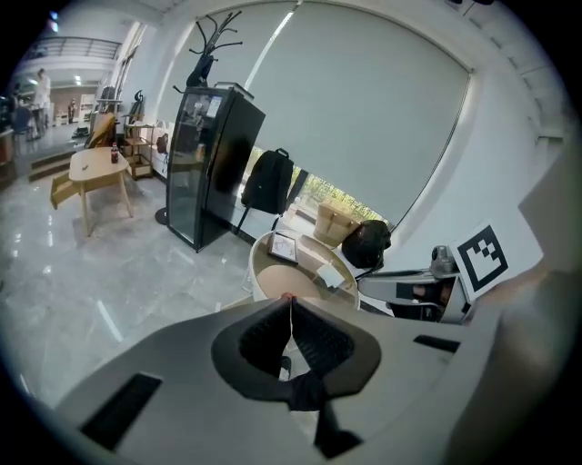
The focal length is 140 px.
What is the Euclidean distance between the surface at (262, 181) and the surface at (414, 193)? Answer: Roughly 124.6 cm
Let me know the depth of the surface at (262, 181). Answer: Roughly 101.2 cm
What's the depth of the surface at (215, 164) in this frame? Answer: Roughly 69.6 cm
